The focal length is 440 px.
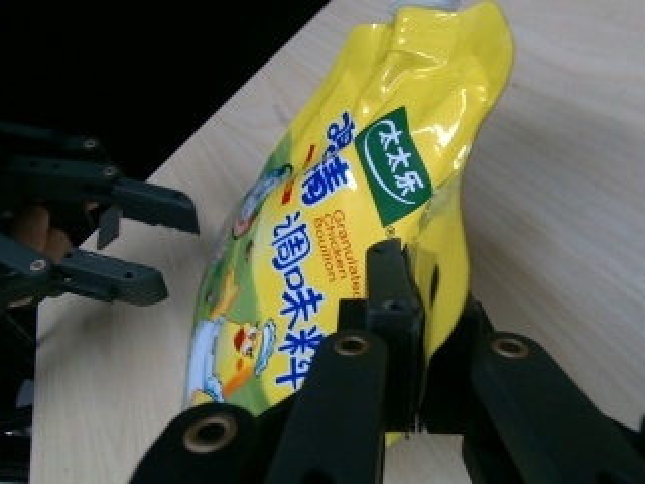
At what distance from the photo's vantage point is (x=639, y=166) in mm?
154

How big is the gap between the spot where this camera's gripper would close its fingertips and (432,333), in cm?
3.6

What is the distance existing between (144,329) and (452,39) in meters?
0.246

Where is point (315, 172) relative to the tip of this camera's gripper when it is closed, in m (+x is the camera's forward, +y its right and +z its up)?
(0.033, -0.021, 0.029)

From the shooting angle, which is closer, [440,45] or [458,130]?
[458,130]

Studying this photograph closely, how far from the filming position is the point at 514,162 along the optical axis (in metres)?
0.186

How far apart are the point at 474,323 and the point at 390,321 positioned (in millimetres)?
16

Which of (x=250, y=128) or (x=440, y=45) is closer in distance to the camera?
(x=440, y=45)

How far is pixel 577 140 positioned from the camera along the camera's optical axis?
0.571 ft

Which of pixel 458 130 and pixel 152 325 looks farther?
pixel 152 325

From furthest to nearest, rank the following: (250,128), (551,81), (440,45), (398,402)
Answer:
(250,128), (551,81), (440,45), (398,402)

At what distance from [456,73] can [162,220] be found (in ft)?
0.565

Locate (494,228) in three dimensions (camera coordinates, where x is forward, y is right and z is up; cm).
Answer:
(17.6, 7.2, 0.5)

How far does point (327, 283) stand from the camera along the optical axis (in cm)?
12.5

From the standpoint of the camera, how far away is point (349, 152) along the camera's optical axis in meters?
0.131

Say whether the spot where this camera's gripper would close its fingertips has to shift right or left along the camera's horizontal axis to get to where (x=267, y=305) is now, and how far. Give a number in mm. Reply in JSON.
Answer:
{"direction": "left", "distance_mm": 36}

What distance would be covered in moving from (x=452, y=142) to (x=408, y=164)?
0.57 inches

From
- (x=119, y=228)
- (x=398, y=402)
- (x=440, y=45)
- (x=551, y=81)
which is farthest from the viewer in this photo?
(x=119, y=228)

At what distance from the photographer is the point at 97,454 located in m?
0.247

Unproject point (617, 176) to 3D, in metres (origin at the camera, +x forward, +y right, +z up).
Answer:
(0.157, 0.112, 0.025)

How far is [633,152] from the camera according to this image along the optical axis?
158 mm

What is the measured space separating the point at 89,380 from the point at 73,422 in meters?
0.025

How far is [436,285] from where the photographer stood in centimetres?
8.0

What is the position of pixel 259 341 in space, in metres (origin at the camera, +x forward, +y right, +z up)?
(0.142, -0.020, -0.032)

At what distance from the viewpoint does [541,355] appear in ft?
0.213

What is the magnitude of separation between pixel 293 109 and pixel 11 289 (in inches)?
7.81

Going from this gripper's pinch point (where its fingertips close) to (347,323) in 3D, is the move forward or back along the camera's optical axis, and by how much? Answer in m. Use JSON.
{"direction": "back", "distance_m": 0.026}
